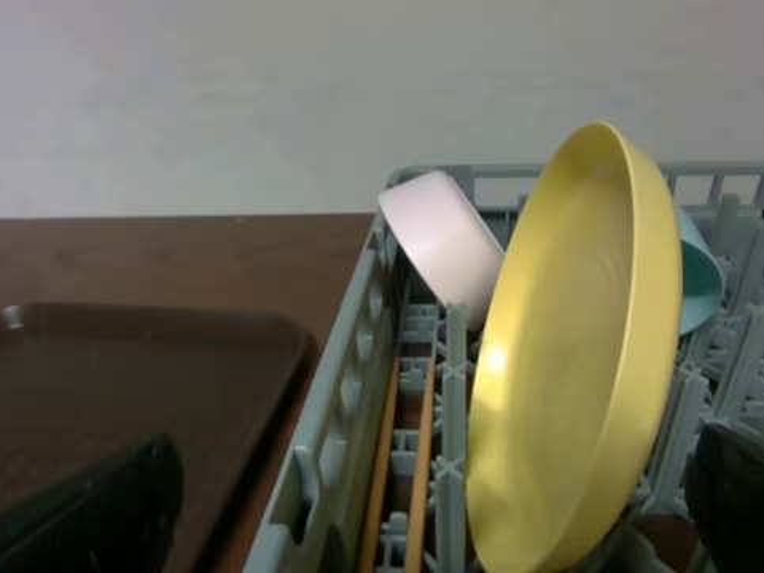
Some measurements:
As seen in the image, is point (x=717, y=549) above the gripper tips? No.
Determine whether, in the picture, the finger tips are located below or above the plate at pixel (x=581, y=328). Below.
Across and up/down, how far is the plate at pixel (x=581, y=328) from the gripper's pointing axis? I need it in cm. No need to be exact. Right by 7cm; down by 5cm.
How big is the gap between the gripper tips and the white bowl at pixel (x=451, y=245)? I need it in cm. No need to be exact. 22cm.
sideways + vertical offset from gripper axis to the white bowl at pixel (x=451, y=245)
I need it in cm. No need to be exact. Right by 1cm; down by 4cm.
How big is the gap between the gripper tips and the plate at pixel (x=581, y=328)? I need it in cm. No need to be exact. 16cm.
